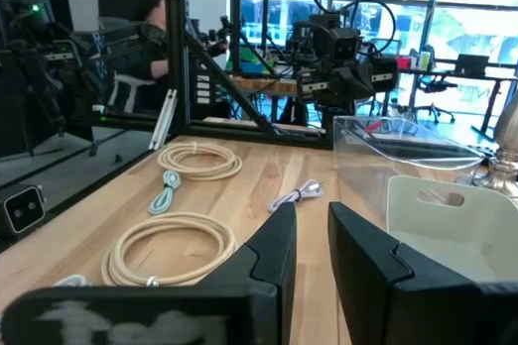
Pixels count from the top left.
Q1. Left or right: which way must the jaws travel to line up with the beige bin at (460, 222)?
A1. right

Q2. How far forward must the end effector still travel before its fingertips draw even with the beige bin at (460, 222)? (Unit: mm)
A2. 263

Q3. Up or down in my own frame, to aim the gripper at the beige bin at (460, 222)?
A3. down

